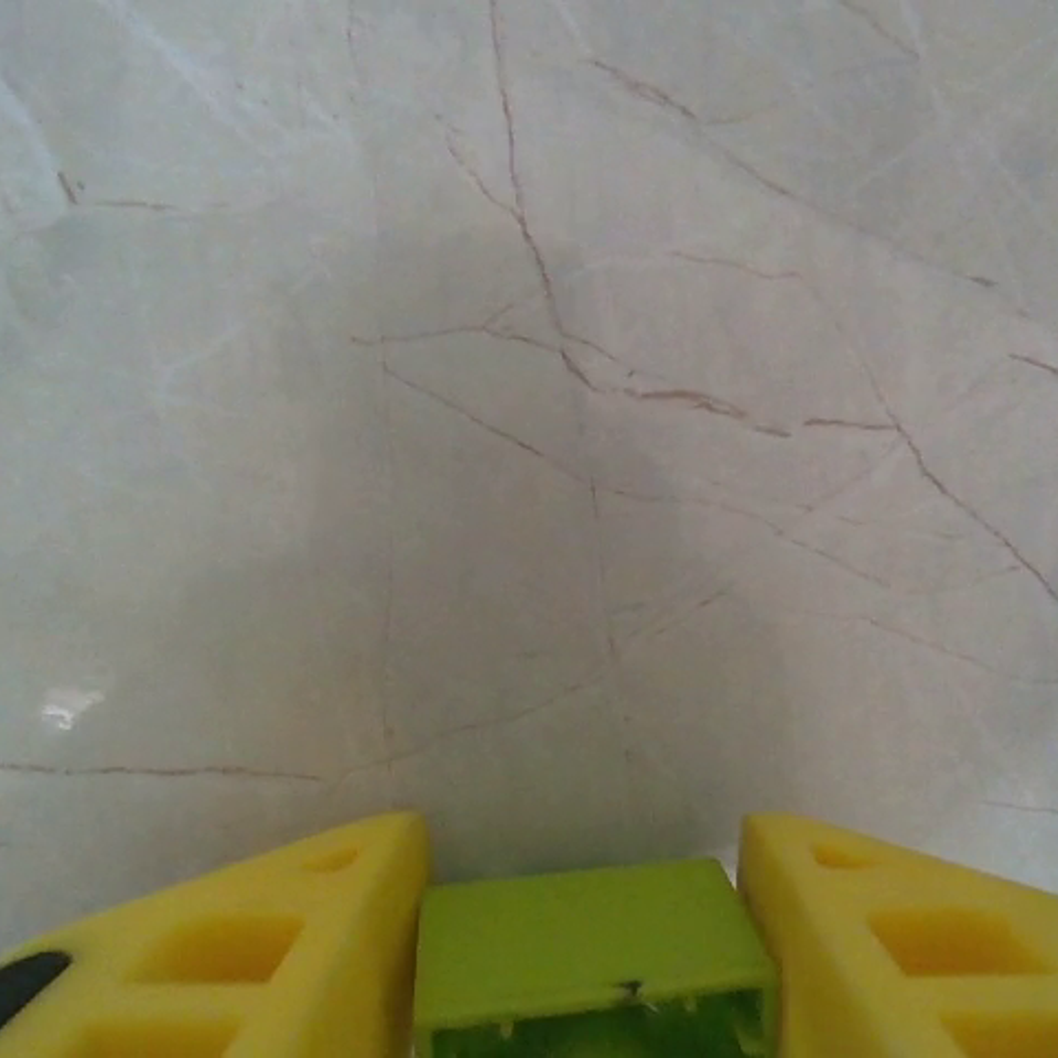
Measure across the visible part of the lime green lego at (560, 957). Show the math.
Real span ≈ 3.1 cm
Opposite edges: (417, 957), (768, 957)
Apparent span = 768 - 417 = 351 px
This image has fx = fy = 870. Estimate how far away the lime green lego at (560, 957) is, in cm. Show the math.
Depth = focal length × real span / apparent span = 870 × 3.1 / 351 = 7.7 cm
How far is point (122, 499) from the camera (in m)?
0.081
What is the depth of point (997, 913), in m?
0.068
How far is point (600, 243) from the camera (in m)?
0.083
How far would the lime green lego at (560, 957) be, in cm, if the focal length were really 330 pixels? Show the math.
Depth = focal length × real span / apparent span = 330 × 3.1 / 351 = 2.9 cm
